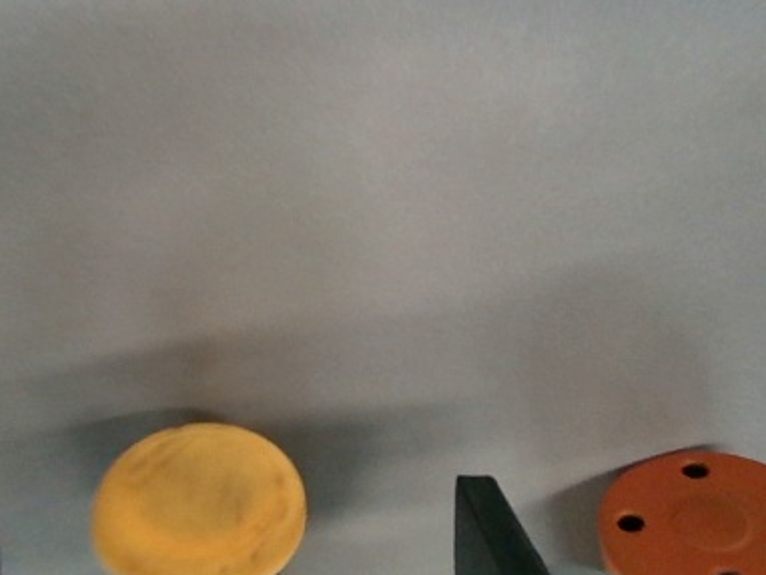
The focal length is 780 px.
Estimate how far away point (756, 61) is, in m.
0.147
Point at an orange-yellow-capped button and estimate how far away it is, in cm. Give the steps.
Pixel: (199, 515)
Edge pixels: (93, 512), (305, 512)
Apparent size = 305 - 93 = 212 px
Real size ≈ 3.9 cm
Distance = focal length * real size / apparent size = 780 * 3.9 / 212 = 14.3 cm
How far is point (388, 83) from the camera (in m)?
0.142
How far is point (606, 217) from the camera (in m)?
0.156
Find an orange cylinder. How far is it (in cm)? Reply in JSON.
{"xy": [706, 533], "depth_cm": 16.0}
